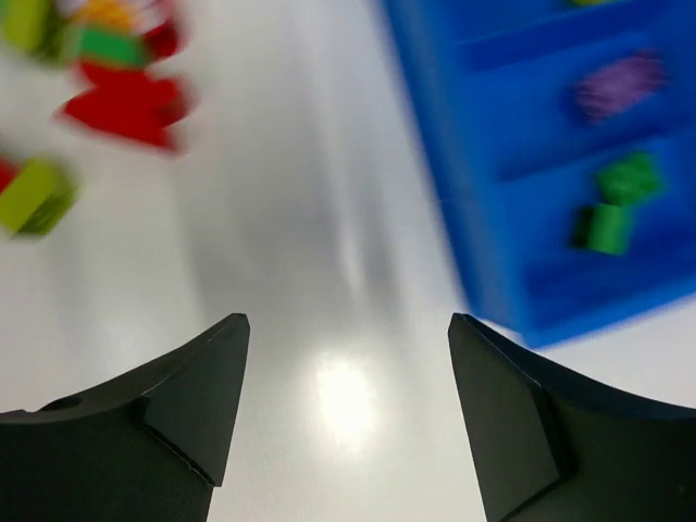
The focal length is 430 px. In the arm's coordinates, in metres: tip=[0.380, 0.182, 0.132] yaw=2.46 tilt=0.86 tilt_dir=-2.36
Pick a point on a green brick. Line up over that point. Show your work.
Green brick: at (612, 222)
Going straight down, the gripper lands at: (321, 296)
Offset right in the picture ~ 0.198 m
Offset up in the picture ~ 0.051 m
Picture right, in the arm's axes = (cos(yaw), sin(yaw)) = (cos(2.46), sin(2.46)) = (-0.777, 0.630)
Picture up, in the arm's axes = (-sin(yaw), cos(yaw)) = (-0.630, -0.777)
Move = offset right * picture right + offset up * picture up = 0.198 * (-0.777, 0.630) + 0.051 * (-0.630, -0.777) = (-0.186, 0.085) m
Target = tip + move = (0.380, 0.182) + (-0.186, 0.085) = (0.194, 0.267) m
Distance to move = sqrt((-0.186)**2 + 0.085**2) = 0.205 m
Lined up before the move (within 0.02 m)? 0.205 >= 0.02, so no
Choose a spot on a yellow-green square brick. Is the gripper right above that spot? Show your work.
Yellow-green square brick: at (35, 201)
Going straight down, the gripper lands at: (321, 296)
Offset right in the picture ~ -0.169 m
Offset up in the picture ~ 0.060 m
Picture right, in the arm's axes = (cos(yaw), sin(yaw)) = (cos(2.46), sin(2.46)) = (-0.777, 0.630)
Picture up, in the arm's axes = (-sin(yaw), cos(yaw)) = (-0.630, -0.777)
Move = offset right * picture right + offset up * picture up = -0.169 * (-0.777, 0.630) + 0.060 * (-0.630, -0.777) = (0.094, -0.153) m
Target = tip + move = (0.380, 0.182) + (0.094, -0.153) = (0.474, 0.029) m
Distance to move = sqrt(0.094**2 + (-0.153)**2) = 0.180 m
Lined up (within 0.02 m)? 0.180 >= 0.02, so no
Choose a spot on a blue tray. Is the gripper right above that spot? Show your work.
Blue tray: at (492, 65)
Going straight down, the gripper lands at: (321, 296)
Offset right in the picture ~ 0.118 m
Offset up in the picture ~ 0.161 m
Picture right, in the arm's axes = (cos(yaw), sin(yaw)) = (cos(2.46), sin(2.46)) = (-0.777, 0.630)
Picture up, in the arm's axes = (-sin(yaw), cos(yaw)) = (-0.630, -0.777)
Move = offset right * picture right + offset up * picture up = 0.118 * (-0.777, 0.630) + 0.161 * (-0.630, -0.777) = (-0.193, -0.051) m
Target = tip + move = (0.380, 0.182) + (-0.193, -0.051) = (0.187, 0.131) m
Distance to move = sqrt((-0.193)**2 + (-0.051)**2) = 0.200 m
Lined up (within 0.02 m)? 0.200 >= 0.02, so no
